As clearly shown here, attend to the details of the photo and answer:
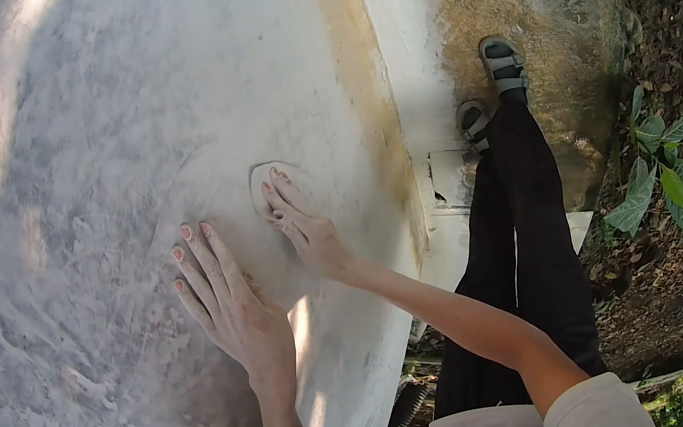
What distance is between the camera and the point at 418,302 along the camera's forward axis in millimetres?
351

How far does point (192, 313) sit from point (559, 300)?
48.6cm

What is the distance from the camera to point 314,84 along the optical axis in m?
0.466

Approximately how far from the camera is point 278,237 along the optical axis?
1.292 ft

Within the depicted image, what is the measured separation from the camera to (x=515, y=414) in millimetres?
316

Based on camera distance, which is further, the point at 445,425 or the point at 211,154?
the point at 445,425

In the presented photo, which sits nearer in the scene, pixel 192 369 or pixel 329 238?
pixel 192 369

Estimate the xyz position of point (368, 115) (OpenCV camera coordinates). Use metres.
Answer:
(0.064, -0.238, 0.682)

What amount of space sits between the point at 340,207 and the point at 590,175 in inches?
39.15

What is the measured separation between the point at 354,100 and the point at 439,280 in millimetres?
1288

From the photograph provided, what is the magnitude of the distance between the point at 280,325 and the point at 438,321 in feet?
0.634

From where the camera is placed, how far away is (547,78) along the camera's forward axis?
26.18 inches

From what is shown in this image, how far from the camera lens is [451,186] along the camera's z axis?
44.32 inches

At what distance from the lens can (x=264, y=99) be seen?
359 mm

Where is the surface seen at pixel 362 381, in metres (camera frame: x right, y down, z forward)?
(0.043, 0.408, 0.628)

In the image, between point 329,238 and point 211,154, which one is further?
point 329,238

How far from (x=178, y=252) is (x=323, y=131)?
0.338 m

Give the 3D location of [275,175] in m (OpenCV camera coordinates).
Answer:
(-0.085, -0.049, 0.371)

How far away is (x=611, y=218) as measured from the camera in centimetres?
57.7

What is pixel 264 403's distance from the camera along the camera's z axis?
26.3cm

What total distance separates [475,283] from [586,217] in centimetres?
90.1
